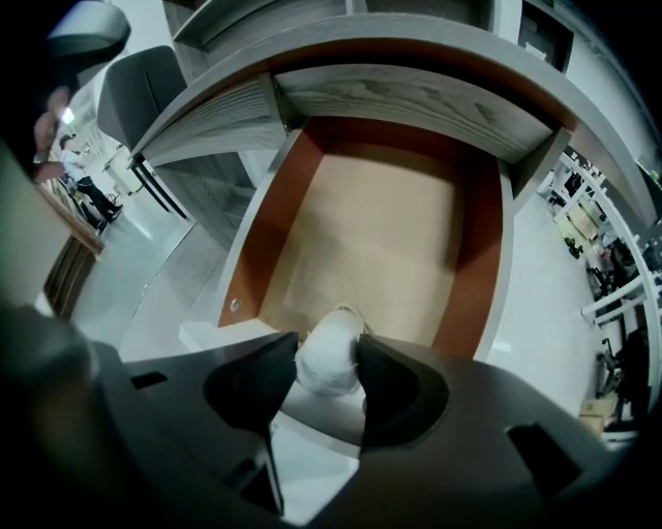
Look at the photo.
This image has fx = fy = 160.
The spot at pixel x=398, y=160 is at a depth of 15.3 cm.
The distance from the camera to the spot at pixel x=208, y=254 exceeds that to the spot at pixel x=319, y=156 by 57.2 cm.
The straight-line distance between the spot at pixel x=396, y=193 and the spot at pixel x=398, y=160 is 4.7 cm.
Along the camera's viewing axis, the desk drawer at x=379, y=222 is 14.7 cm out.
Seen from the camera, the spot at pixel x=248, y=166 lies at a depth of 57.0 cm.
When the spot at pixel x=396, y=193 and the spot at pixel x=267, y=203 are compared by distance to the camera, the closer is the spot at pixel x=267, y=203.
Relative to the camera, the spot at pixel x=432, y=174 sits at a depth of 14.2 cm.
